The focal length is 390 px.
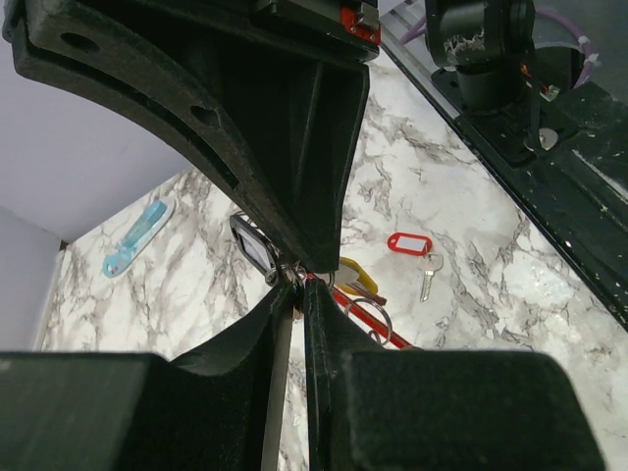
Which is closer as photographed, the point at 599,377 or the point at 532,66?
the point at 599,377

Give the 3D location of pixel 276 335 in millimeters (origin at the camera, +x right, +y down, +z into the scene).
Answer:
(-10, 23, 94)

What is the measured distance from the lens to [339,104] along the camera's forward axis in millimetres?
145

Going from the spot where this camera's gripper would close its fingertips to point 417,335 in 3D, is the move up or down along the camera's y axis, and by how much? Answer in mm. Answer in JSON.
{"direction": "down", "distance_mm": 67}

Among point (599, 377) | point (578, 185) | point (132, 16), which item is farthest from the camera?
point (578, 185)

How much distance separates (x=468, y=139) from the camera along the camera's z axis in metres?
0.434

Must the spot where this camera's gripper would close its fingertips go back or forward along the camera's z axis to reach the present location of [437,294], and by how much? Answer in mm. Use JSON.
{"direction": "forward", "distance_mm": 208}

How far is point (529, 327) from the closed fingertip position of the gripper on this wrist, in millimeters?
243

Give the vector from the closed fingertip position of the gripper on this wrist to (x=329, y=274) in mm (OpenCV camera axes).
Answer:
(12, -4, 12)

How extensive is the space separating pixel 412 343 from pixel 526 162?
0.215 metres

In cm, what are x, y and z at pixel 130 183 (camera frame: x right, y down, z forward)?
(-36.5, -11.3, 74.8)

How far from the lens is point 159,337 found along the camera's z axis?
502 millimetres

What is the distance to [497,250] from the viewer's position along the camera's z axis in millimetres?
352

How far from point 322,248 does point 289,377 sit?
0.269 metres

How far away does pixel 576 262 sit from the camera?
0.316 m

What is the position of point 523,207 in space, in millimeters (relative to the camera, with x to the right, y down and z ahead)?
(197, -32, 366)

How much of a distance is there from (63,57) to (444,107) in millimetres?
451

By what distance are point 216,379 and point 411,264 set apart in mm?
360

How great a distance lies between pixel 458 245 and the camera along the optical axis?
0.373 metres

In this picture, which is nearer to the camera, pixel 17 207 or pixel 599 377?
pixel 599 377

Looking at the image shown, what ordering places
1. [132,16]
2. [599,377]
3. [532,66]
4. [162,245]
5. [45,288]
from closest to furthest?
[132,16] → [599,377] → [532,66] → [162,245] → [45,288]

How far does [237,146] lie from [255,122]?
0.050 feet

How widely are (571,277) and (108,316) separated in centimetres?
59.4

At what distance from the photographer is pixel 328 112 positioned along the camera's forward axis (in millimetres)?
147

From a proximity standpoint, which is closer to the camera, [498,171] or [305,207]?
[305,207]

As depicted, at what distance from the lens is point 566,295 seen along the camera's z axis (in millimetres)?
306

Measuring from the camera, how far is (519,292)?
0.324 m
